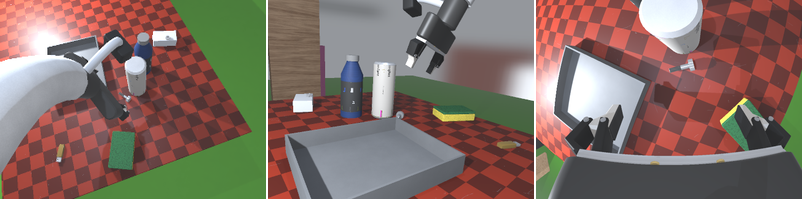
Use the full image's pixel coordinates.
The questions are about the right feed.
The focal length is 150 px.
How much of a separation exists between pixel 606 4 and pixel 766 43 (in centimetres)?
31.3

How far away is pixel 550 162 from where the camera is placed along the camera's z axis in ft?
4.642

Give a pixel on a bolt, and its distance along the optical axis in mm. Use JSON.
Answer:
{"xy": [684, 66], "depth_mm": 224}

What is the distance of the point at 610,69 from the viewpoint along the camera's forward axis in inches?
10.18

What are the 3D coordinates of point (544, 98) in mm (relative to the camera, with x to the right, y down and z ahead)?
(-364, -2, 321)

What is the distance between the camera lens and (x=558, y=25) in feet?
0.875

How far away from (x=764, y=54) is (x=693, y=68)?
0.132 m

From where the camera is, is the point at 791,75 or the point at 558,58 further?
the point at 558,58

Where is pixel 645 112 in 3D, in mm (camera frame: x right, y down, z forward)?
(-43, 24, 266)

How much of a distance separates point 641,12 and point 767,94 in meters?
0.237

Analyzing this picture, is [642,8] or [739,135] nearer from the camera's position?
[642,8]

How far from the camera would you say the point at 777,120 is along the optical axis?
0.222 meters

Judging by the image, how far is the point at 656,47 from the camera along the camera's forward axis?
0.238 metres

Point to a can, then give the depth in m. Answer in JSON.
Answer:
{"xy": [673, 19], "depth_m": 0.100}

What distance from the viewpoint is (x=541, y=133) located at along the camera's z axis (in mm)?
361

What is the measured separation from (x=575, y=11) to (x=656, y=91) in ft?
0.905

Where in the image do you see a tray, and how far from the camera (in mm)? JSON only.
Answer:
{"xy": [597, 92], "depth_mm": 274}

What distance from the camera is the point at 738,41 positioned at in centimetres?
21.1

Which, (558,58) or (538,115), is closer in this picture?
(558,58)

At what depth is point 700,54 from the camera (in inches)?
8.95
